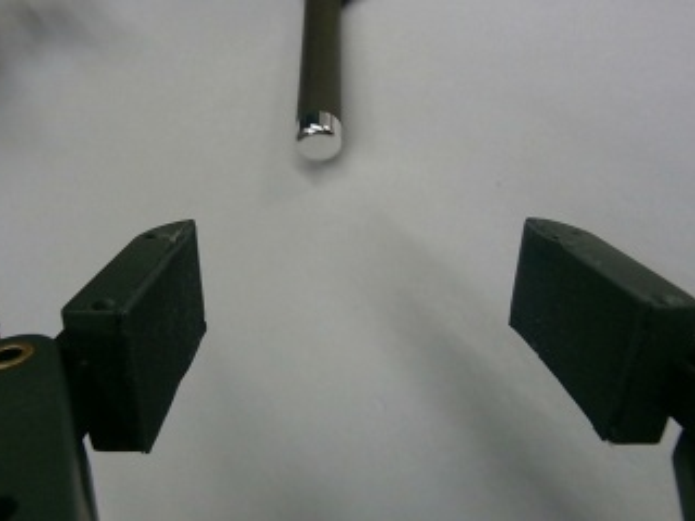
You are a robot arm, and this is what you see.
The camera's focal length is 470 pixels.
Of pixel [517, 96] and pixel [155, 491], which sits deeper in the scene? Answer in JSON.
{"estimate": "pixel [517, 96]"}
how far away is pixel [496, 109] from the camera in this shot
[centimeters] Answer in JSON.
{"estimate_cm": 18.8}
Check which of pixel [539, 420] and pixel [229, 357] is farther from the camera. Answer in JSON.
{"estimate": "pixel [229, 357]"}
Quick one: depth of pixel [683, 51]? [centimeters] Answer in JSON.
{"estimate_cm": 17.8}
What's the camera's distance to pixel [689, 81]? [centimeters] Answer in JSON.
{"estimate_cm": 17.2}
